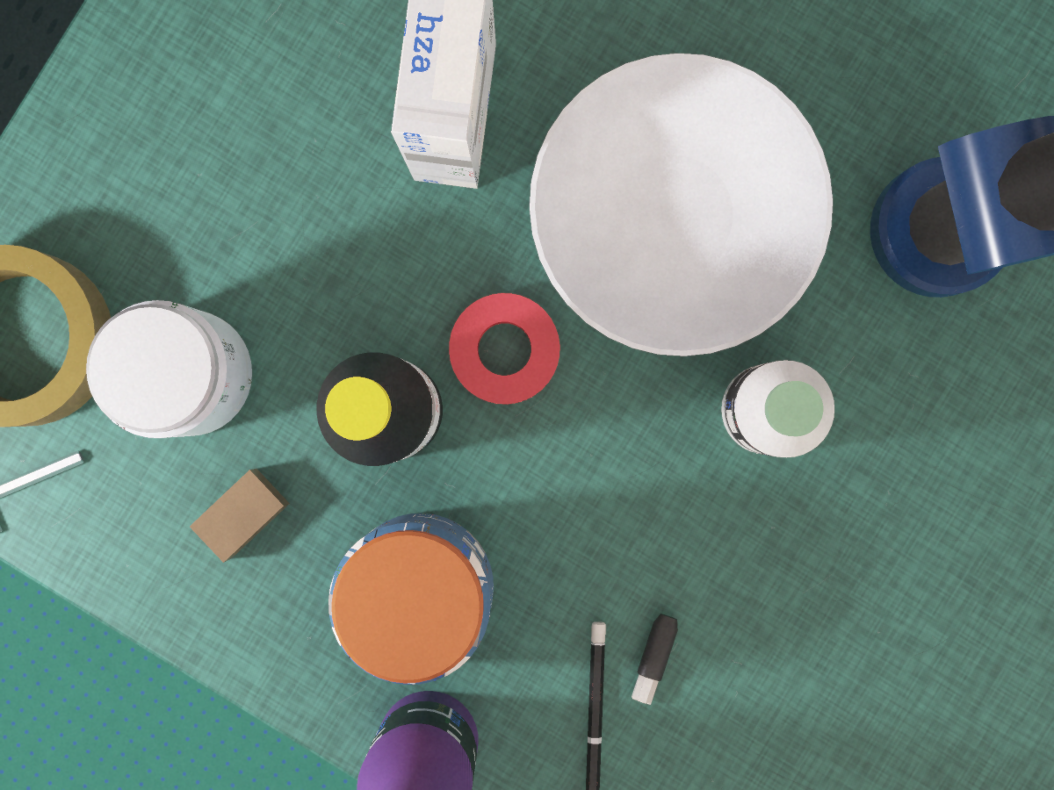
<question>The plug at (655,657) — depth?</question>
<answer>106.8 cm</answer>
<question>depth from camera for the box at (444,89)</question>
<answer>90.0 cm</answer>
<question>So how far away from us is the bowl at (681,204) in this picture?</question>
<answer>108.1 cm</answer>
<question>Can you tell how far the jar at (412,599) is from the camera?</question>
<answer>96.0 cm</answer>
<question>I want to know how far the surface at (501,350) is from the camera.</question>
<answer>108.4 cm</answer>
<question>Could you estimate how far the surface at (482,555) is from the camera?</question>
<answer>104.2 cm</answer>
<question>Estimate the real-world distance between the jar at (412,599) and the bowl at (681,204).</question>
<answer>29.6 cm</answer>
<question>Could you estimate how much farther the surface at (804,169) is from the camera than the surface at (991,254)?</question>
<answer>15.5 cm</answer>
